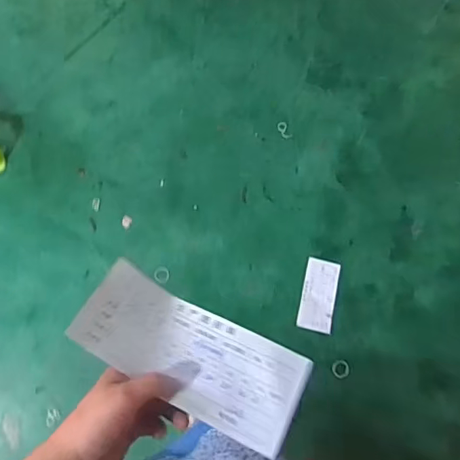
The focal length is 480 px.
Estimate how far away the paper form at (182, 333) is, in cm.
43.6
